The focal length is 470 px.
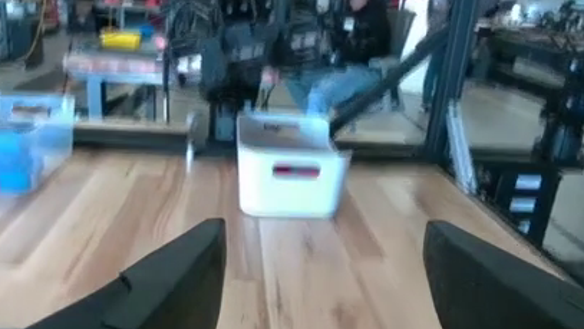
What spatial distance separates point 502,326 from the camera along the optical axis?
75mm

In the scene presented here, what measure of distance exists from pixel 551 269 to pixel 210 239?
0.508 metres

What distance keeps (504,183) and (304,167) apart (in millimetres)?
461

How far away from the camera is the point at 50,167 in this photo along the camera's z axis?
2.031ft

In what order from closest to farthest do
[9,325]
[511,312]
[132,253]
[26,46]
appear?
[511,312]
[9,325]
[132,253]
[26,46]

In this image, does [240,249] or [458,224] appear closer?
[240,249]

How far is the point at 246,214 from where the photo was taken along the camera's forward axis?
21.63 inches

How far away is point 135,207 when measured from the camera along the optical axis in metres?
0.545

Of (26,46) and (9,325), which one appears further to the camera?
(26,46)

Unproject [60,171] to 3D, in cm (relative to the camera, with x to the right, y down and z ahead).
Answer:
(-31.3, 1.0, 62.6)

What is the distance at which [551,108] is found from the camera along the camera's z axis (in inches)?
33.02

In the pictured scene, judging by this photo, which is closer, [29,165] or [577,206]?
[29,165]

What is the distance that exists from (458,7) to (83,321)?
30.32 inches

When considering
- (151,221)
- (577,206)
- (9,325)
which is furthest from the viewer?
(577,206)

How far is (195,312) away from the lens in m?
0.081

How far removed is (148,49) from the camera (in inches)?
74.68

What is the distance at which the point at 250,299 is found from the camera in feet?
1.302

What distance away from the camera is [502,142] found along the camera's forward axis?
915mm

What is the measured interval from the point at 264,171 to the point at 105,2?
155.78 inches

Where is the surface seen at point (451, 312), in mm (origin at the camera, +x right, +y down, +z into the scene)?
(32, 30, 93)

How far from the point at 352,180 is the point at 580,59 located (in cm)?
44.4

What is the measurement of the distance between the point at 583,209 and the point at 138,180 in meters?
3.034

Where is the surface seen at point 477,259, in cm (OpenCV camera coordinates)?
(3.3, 1.7, 8.4)
